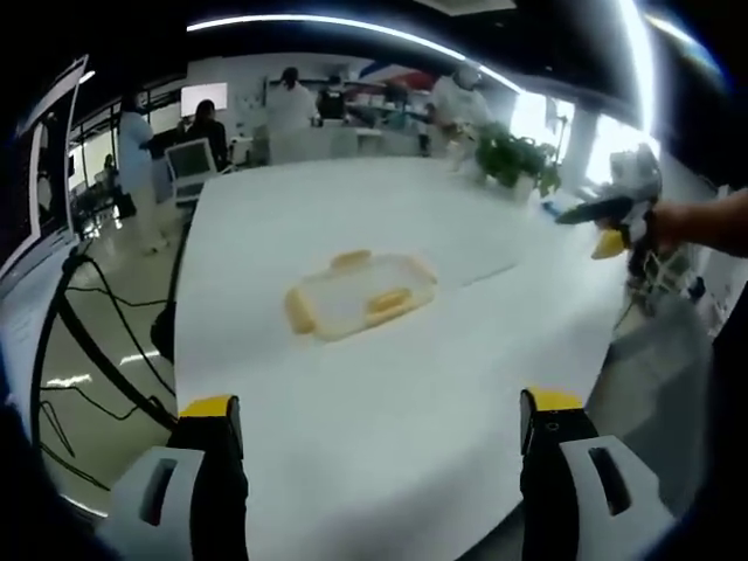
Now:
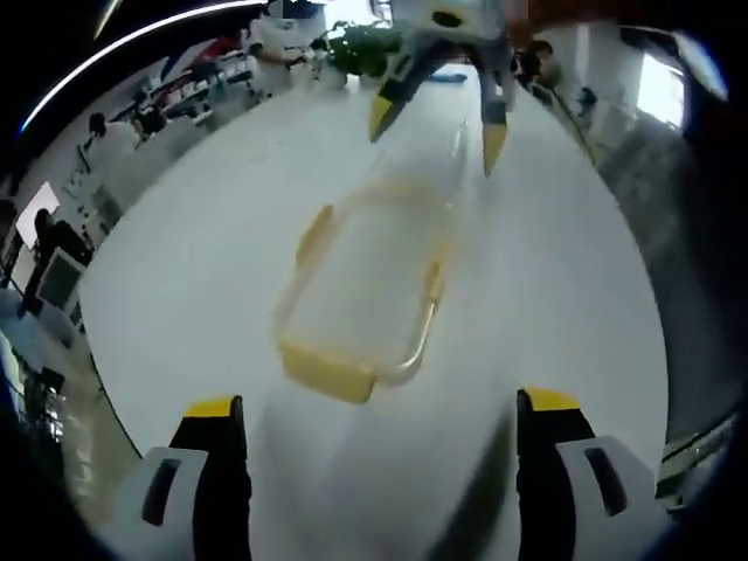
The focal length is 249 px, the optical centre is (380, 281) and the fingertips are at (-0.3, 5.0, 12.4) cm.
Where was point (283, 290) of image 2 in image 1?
[315, 272]
